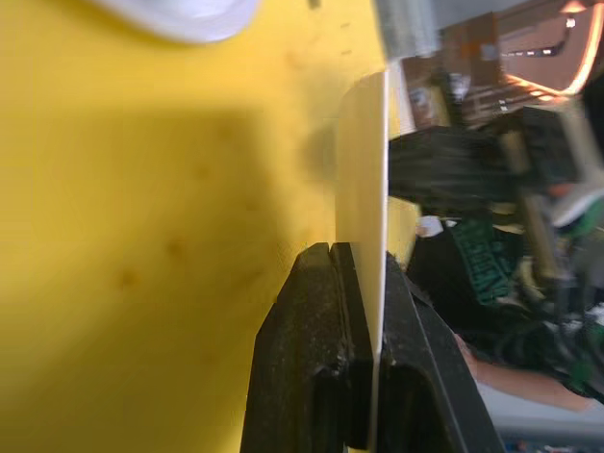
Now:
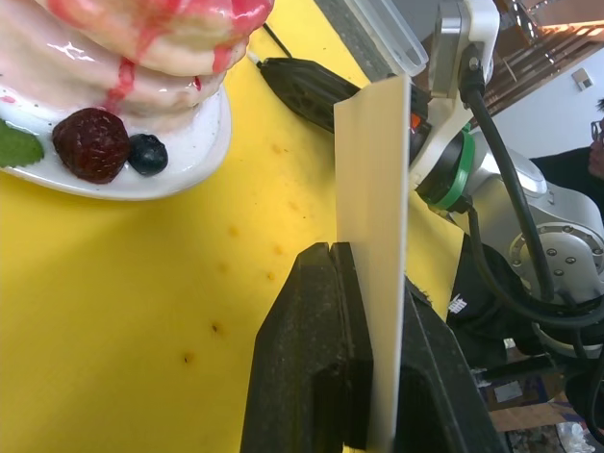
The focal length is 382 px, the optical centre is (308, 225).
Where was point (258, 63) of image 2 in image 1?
out of view
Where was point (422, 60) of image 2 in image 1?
[432, 46]
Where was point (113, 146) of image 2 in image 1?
out of view
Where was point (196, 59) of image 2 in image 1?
out of view
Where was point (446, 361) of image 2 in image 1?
on the gripper
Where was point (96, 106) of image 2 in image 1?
out of view
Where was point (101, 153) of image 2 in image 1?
out of view
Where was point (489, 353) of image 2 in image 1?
hidden
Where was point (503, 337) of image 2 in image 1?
hidden
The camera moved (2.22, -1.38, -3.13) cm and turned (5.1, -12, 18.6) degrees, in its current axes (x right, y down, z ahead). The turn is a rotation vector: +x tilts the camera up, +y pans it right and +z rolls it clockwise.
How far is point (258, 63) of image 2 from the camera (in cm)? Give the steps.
Match in image 1: out of view, so can't triangulate
Depth by eye ≈ 20.7 cm
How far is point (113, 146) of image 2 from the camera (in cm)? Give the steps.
Match in image 1: out of view, so can't triangulate
Depth by eye ≈ 9.7 cm
